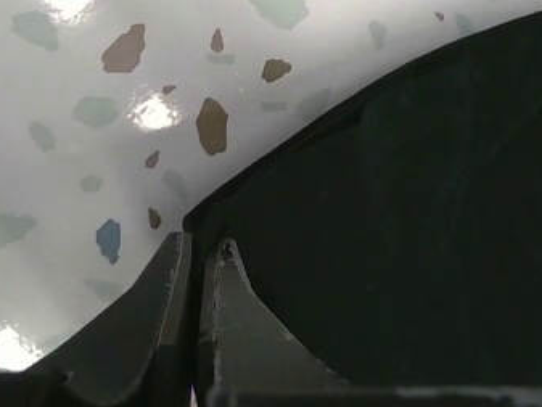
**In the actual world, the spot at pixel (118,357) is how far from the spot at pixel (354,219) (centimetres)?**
~18.1cm

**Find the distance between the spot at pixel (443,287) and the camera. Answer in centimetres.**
~27.2cm

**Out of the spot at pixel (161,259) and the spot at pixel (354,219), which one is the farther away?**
The spot at pixel (354,219)

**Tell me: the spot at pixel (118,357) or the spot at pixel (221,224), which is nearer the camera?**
The spot at pixel (118,357)

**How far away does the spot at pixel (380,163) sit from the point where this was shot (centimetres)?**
~25.5cm

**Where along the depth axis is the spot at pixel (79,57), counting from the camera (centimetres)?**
~20.9cm

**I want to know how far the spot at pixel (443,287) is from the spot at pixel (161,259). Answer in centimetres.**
~17.6cm

